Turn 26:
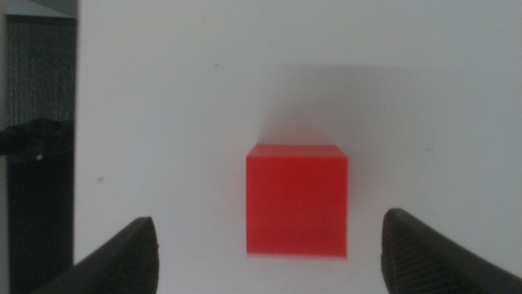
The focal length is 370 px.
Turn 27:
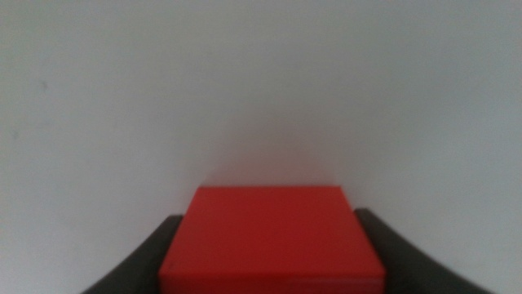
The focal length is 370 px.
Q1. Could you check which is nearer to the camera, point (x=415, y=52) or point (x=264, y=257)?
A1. Point (x=264, y=257).

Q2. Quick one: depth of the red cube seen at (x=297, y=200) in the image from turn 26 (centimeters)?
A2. ~17 centimeters.

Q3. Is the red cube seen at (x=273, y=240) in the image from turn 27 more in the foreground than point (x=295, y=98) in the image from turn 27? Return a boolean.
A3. True

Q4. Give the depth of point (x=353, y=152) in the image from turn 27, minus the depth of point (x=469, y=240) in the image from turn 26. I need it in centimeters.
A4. -9 centimeters.

